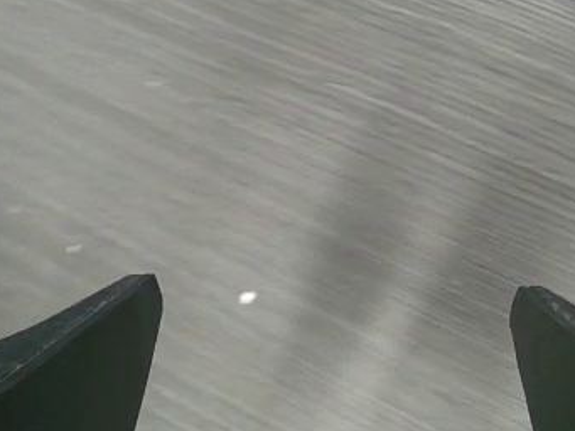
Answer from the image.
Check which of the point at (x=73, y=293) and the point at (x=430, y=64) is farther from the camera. The point at (x=73, y=293)
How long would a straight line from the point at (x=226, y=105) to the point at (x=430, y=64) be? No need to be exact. 0.08 m
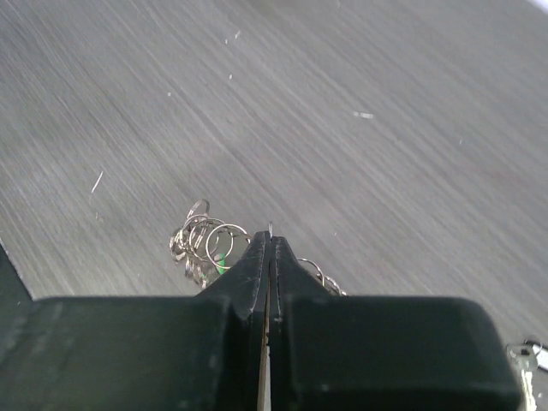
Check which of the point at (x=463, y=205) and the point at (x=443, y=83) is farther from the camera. The point at (x=443, y=83)
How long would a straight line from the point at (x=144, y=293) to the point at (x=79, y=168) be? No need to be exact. 0.15 m
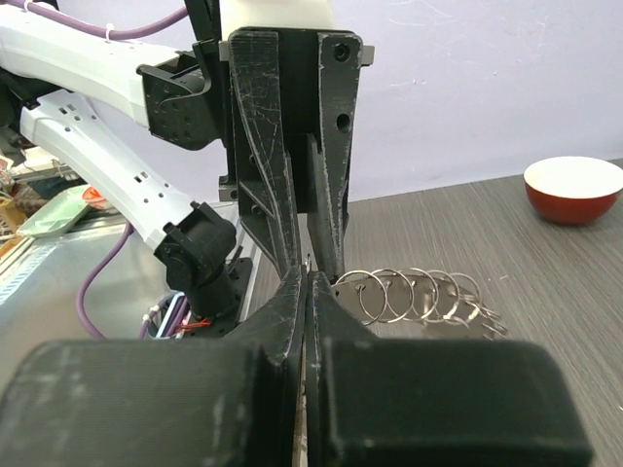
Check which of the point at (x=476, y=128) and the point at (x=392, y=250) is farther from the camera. The point at (x=476, y=128)
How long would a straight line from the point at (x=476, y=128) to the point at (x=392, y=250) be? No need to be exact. 0.30 m
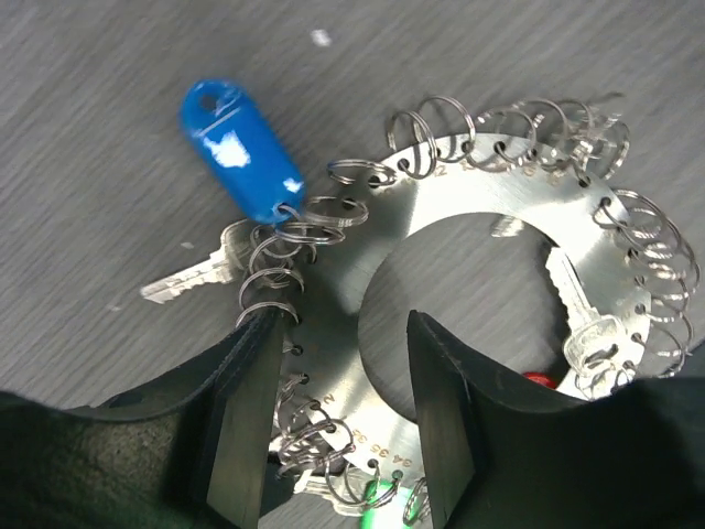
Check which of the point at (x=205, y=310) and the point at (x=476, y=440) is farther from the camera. The point at (x=205, y=310)
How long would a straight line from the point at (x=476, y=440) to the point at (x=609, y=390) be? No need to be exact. 0.14 m
